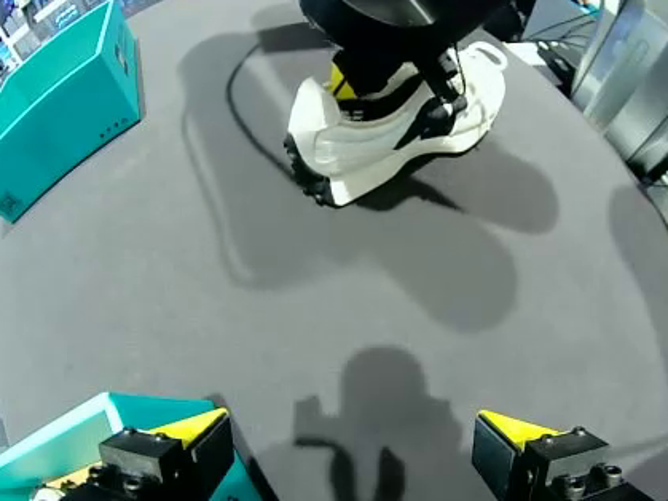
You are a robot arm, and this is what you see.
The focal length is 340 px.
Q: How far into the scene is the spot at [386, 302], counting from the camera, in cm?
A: 29.2 cm.
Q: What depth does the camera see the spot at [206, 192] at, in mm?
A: 354 mm.
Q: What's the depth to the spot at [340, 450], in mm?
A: 241 mm.
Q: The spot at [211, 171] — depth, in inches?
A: 14.4 in.
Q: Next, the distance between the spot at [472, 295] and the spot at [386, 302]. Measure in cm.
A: 8.1 cm.
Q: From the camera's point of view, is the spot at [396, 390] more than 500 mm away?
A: No.
